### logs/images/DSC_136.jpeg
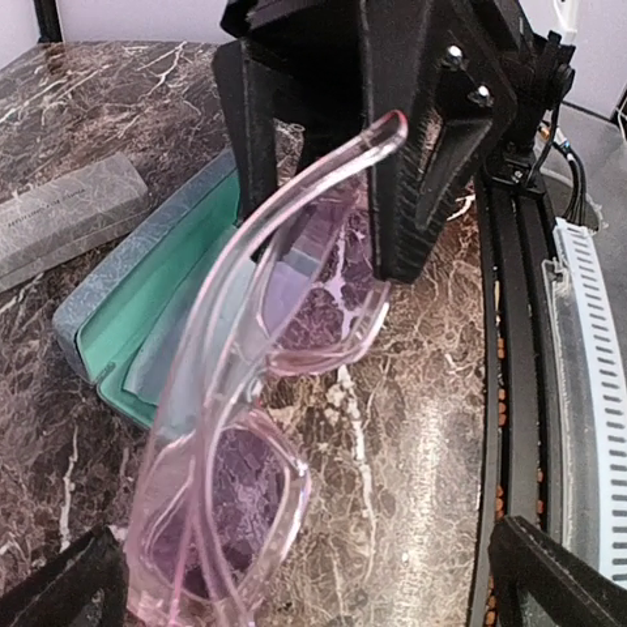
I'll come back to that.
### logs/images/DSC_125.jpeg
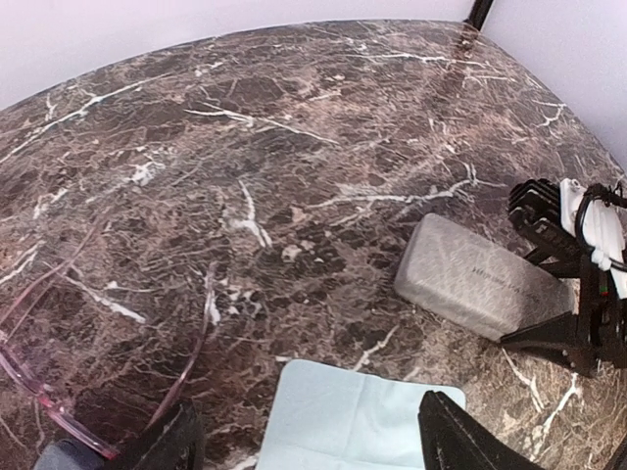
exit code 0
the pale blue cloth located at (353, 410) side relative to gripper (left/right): right
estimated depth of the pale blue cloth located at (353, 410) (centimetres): 20
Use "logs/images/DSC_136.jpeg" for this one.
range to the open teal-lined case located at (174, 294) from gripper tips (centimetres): 21
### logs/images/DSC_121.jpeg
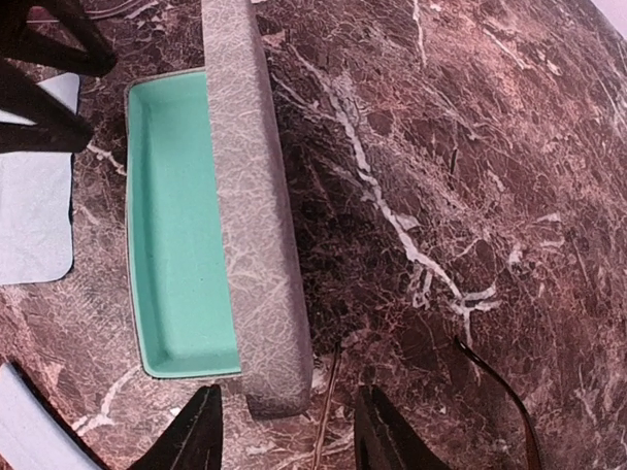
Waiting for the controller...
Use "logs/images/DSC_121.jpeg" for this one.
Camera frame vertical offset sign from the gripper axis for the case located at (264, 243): up
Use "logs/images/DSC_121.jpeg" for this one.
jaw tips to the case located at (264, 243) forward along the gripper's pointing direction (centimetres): 2
